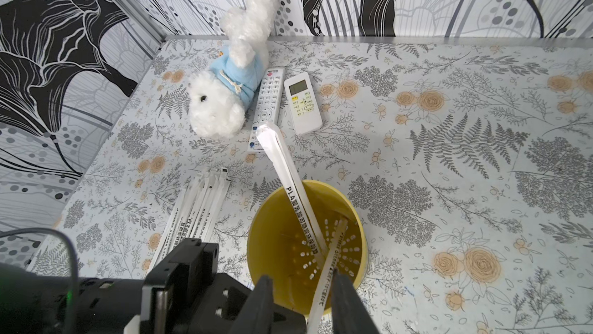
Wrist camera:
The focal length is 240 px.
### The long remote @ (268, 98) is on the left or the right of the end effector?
left

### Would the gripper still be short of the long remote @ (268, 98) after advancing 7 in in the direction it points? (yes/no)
yes

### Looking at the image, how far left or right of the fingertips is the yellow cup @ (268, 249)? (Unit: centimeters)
left 3.9

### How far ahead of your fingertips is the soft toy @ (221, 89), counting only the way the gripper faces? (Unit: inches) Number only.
14.7

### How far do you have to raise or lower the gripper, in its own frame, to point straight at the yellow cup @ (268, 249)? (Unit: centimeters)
down 12.2

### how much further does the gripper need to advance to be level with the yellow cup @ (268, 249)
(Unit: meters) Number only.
0.130

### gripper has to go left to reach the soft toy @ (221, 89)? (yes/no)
yes

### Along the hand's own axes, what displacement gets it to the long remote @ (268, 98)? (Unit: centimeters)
left 7.2, down 4.0, forward 41.5

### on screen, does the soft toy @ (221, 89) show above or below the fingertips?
above

